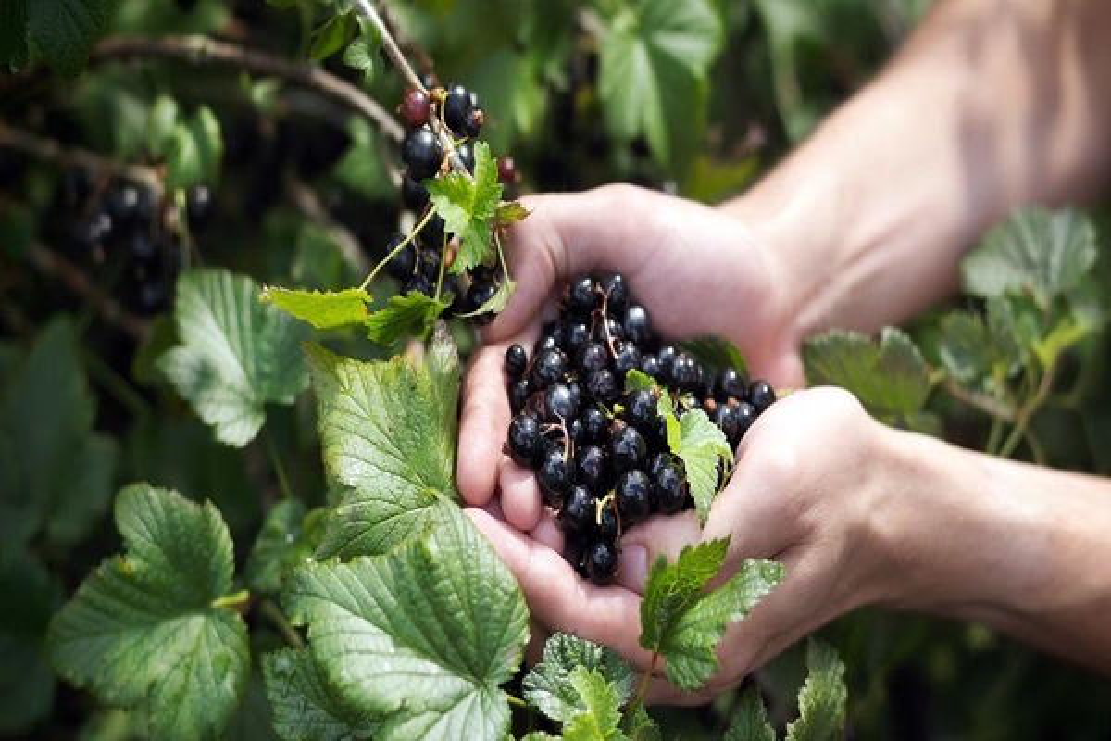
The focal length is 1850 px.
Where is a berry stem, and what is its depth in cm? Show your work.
Position in the image: (397, 249)
Opposite edges: (360, 289), (434, 210)
Apparent size = √((434 - 360)² + (289 - 210)²) = 108 px
True size ≈ 3.3 cm
Distance = focal length × true size / apparent size = 1850 × 3.3 / 108 = 56.5 cm
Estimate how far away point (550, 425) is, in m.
0.574
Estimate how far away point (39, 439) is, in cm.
70.0
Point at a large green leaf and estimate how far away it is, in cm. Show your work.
Position in the image: (387, 443)
Opposite edges: (374, 552), (397, 356)
Apparent size = √((397 - 374)² + (552 - 356)²) = 197 px
True size ≈ 5.9 cm
Distance = focal length × true size / apparent size = 1850 × 5.9 / 197 = 55.4 cm
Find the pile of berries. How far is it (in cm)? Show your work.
Position in the image: (611, 419)
Opposite edges: (600, 582), (619, 275)
Apparent size = √((619 - 600)² + (582 - 275)²) = 308 px
True size ≈ 9.6 cm
Distance = focal length × true size / apparent size = 1850 × 9.6 / 308 = 57.7 cm
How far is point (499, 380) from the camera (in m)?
0.602
